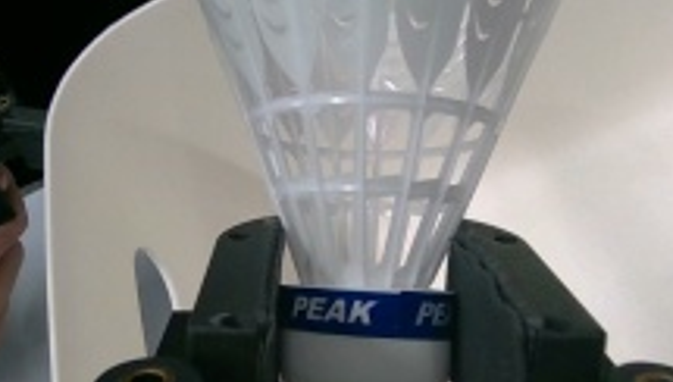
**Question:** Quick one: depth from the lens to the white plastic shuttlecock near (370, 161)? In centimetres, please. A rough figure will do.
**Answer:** 8 cm

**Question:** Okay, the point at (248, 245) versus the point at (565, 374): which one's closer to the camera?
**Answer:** the point at (565, 374)

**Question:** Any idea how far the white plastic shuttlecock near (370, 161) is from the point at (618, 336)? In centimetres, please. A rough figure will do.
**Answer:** 21 cm

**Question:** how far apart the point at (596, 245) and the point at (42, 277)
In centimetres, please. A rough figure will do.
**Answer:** 27 cm

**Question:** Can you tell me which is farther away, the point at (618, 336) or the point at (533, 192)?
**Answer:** the point at (533, 192)

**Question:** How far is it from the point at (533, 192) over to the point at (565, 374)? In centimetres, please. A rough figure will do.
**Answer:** 23 cm

